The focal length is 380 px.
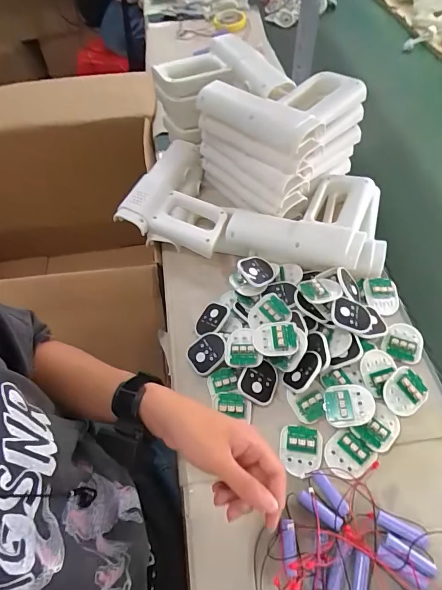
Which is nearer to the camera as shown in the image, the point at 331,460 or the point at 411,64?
the point at 331,460

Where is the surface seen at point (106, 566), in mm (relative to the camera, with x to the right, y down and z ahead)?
(-98, 233, 322)

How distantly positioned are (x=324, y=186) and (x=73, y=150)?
2.331ft

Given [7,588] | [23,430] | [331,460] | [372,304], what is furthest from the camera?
[372,304]

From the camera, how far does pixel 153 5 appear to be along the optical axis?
1301mm

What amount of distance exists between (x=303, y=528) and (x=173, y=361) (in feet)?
0.987

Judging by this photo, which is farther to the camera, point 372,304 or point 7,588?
point 372,304

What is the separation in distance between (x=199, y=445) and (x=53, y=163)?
3.211 feet

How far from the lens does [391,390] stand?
18.37 inches

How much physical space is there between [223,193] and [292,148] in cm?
18.6

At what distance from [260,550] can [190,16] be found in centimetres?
143.1

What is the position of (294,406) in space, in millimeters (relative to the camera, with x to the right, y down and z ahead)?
(93, 142, 480)

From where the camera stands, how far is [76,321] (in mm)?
621

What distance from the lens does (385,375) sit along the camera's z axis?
476 mm

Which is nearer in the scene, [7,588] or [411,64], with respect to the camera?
[7,588]

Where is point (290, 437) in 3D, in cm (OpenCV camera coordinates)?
(8.4, 17.2, 45.3)

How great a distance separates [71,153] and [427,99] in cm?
96.5

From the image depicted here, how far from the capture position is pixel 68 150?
1.012 metres

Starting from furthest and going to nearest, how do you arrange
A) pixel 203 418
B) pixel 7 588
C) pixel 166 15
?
1. pixel 166 15
2. pixel 203 418
3. pixel 7 588

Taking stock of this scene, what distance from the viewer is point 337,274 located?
1.748 ft

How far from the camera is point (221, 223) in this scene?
608 mm

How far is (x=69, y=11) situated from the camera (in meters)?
1.644

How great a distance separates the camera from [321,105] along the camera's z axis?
1.909ft
